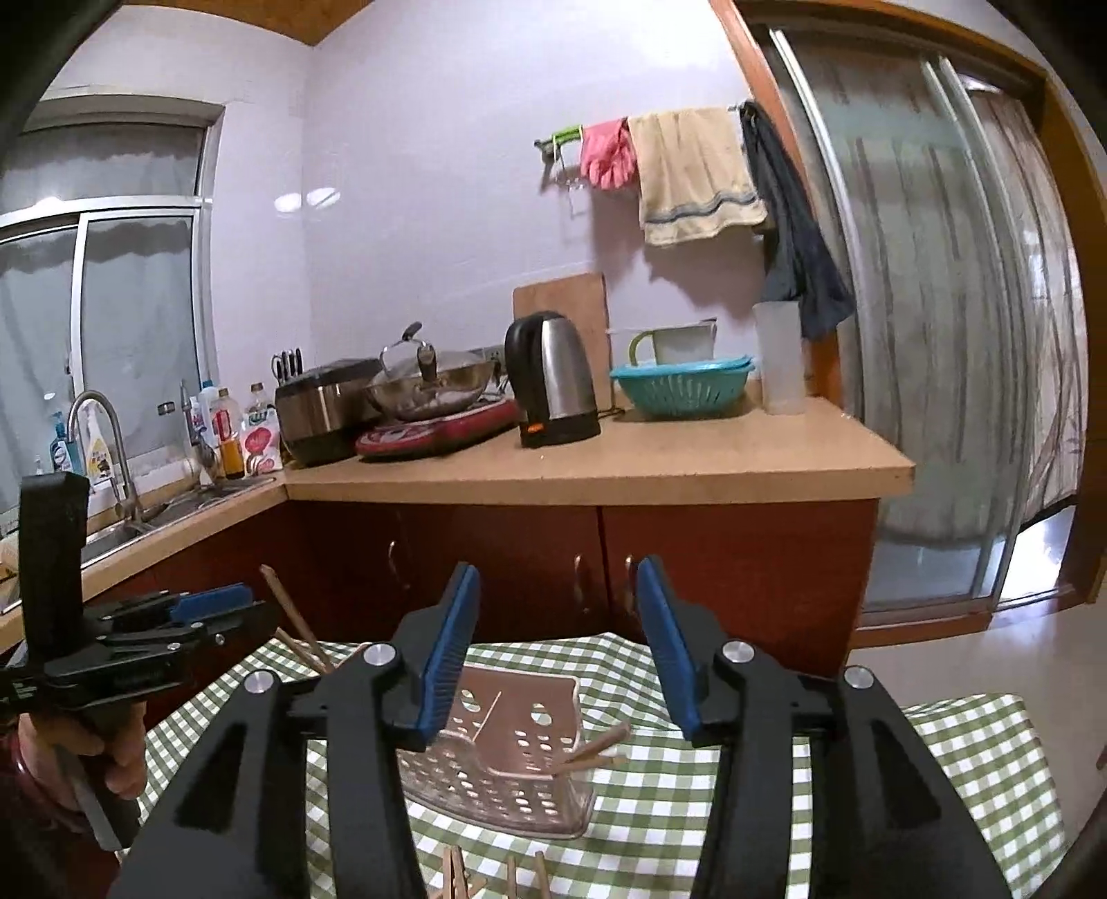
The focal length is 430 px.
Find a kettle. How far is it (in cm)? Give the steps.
Location: (544, 350)
Endpoints: (512, 385), (589, 369)
Size in pixels = sqrt((589 - 512)^2 + (385 - 369)^2) = 79 px
Actual size: about 13.8 cm
Depth = focal length * actual size / size in pixels = 430 * 13.8 / 79 = 75.1 cm
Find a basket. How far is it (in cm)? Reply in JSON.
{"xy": [690, 388], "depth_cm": 72.7}
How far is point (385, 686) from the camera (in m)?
0.071
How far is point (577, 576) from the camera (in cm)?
59.0
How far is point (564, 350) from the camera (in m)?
0.700
